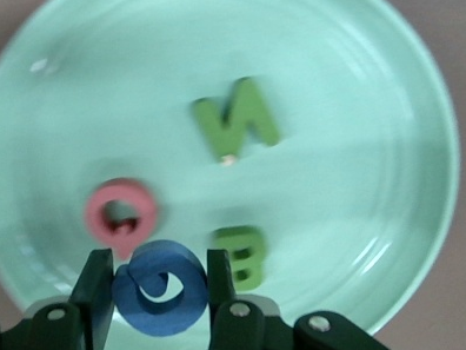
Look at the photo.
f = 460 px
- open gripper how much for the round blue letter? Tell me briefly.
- Approximately 3 cm.
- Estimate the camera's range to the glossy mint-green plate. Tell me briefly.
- Estimated at 19 cm.
